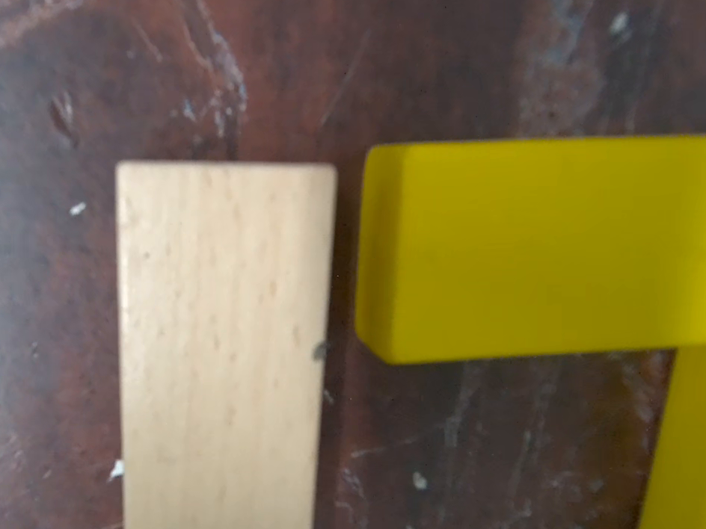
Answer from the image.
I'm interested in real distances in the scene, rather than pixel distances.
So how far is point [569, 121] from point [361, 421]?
5.9 centimeters
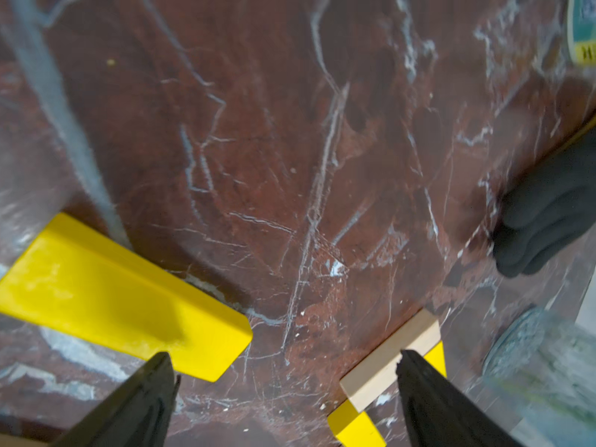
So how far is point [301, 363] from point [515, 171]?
20.7 centimeters
